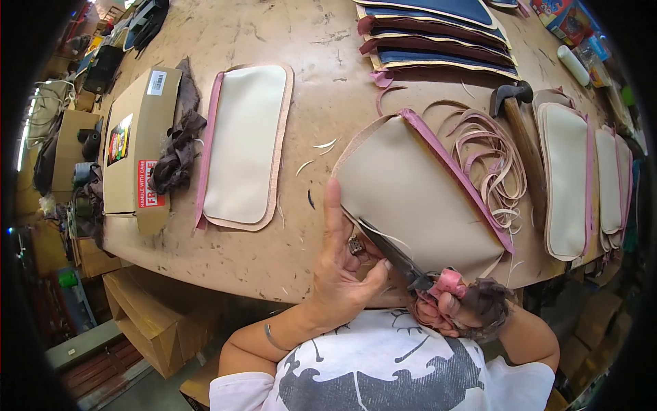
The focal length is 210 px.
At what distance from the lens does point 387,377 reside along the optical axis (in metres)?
0.151

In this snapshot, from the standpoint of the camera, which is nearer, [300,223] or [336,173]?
[336,173]

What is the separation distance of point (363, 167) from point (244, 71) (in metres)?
0.219

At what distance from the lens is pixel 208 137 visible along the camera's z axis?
240 millimetres

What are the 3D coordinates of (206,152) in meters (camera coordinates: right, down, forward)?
(-0.173, -0.076, 0.242)

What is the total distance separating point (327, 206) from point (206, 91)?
0.290 metres

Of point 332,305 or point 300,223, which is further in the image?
point 300,223

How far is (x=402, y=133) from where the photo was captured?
0.178m

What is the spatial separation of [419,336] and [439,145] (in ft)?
0.663

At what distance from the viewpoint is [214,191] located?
248mm

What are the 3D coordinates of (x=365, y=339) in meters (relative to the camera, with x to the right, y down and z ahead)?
(0.034, 0.136, 0.186)

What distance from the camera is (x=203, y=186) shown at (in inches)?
9.72

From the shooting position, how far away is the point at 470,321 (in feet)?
0.479

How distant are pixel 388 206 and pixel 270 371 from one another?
0.784 ft

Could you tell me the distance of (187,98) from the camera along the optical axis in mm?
253

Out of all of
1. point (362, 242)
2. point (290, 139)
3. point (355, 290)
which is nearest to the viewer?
point (355, 290)

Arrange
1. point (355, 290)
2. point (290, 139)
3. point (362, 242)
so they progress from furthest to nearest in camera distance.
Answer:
point (290, 139), point (362, 242), point (355, 290)

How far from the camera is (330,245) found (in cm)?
16.4

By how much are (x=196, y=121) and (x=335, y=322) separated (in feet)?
1.036

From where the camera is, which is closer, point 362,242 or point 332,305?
point 332,305

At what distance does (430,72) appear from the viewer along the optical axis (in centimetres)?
19.7

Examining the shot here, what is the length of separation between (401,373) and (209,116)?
38.5 cm

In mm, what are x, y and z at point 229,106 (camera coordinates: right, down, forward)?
(-139, -136, 234)
